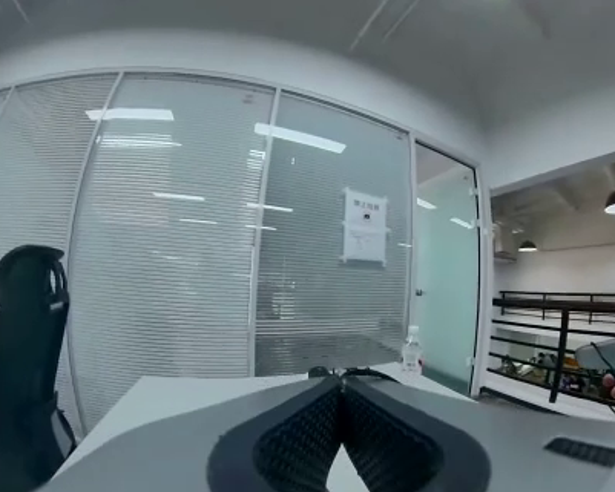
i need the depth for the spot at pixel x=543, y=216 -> 2951 mm
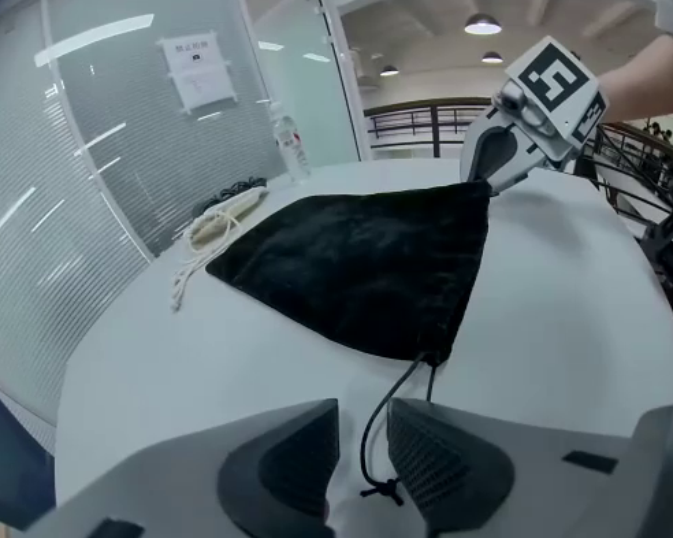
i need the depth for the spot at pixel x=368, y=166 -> 555 mm
